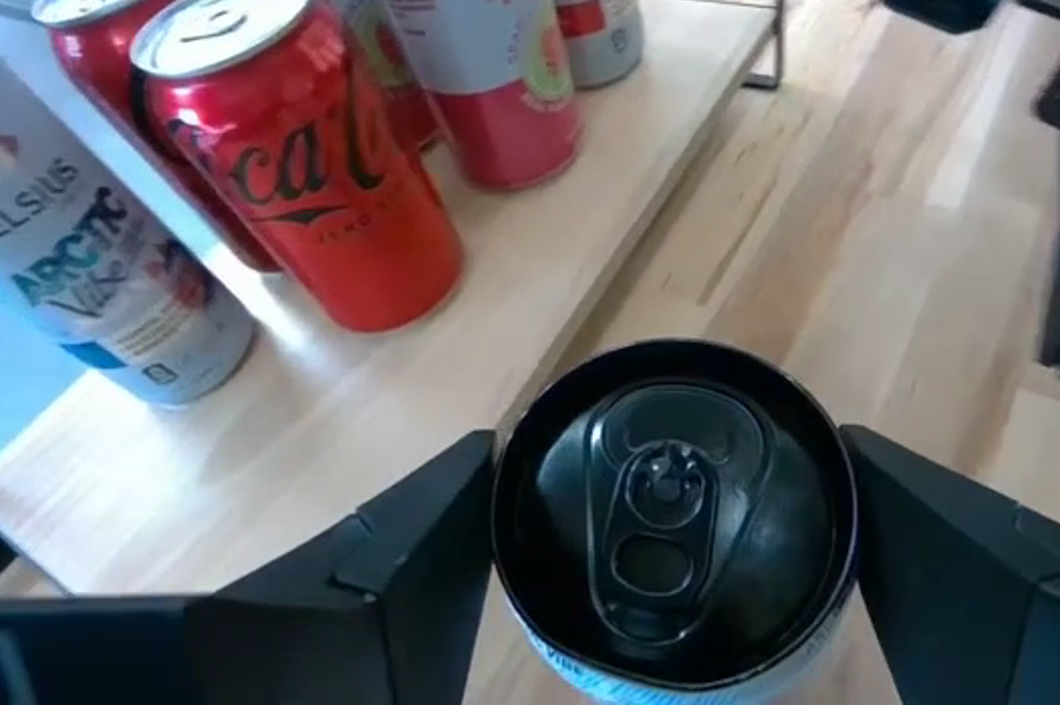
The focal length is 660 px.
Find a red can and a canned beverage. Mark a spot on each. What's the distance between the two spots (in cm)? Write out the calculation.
Red can: pixel (269, 109), depth ≈ 18.6 cm
Canned beverage: pixel (71, 254), depth ≈ 21.0 cm
Gap in the image plane ≈ 8.6 cm
Depth gap = 21.0 - 18.6 = 2.4 cm
Straight-line distance = √(gap in the image plane² + depth gap²) = √(8.6² + 2.4²) = 8.9 cm
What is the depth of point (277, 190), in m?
0.203
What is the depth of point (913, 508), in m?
0.079
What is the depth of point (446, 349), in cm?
26.5
